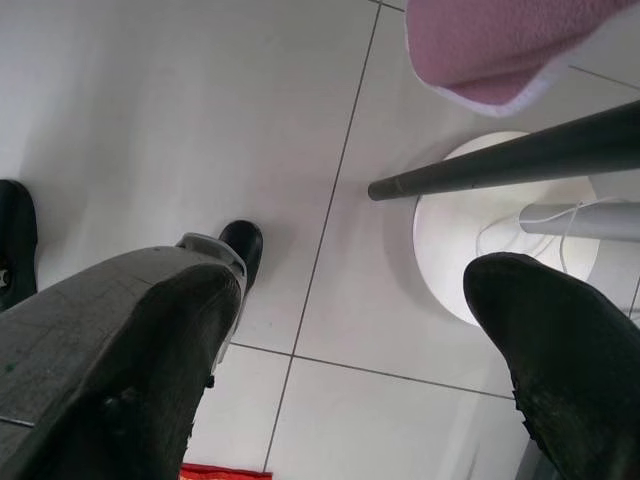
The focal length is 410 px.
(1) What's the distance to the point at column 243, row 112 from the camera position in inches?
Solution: 24 inches
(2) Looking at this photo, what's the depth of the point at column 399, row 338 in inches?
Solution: 26 inches
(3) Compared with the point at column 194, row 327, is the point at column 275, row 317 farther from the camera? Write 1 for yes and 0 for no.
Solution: 1
